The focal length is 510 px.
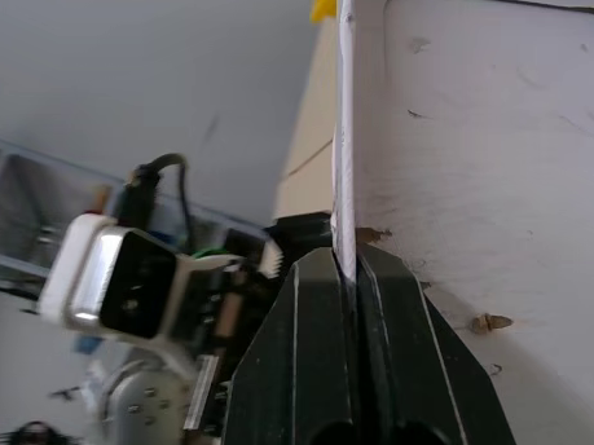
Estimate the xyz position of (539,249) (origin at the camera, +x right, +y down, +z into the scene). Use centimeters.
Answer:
(5.8, 0.6, 12.1)

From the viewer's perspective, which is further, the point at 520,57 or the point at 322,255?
the point at 520,57

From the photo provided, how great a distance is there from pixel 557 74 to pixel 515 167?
3.9 cm

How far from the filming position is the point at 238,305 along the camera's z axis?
226mm

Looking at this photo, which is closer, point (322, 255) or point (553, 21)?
point (322, 255)

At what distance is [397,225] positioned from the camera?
0.118 m

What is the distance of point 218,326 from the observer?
221mm

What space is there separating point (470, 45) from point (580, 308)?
79mm

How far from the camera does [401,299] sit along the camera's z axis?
72 mm

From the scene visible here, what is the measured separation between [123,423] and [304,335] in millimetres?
238

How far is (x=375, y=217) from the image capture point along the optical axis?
4.67 inches

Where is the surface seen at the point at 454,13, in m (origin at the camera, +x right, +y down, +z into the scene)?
(0.047, -0.063, 0.153)

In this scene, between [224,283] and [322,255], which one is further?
[224,283]

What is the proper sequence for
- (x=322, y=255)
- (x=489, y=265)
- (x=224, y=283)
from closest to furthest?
(x=322, y=255) → (x=489, y=265) → (x=224, y=283)

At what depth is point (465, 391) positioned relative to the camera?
6.1cm

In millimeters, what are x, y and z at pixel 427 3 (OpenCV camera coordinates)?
(39, -66, 153)

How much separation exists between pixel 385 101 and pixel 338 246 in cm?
6.3

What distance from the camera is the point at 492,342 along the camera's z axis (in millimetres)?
109

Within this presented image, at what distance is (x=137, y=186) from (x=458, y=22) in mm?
144

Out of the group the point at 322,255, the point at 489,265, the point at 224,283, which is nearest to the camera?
the point at 322,255

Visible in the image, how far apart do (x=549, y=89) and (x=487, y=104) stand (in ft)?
0.072

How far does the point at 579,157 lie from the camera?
137 mm

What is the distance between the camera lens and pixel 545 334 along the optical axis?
11.1 centimetres
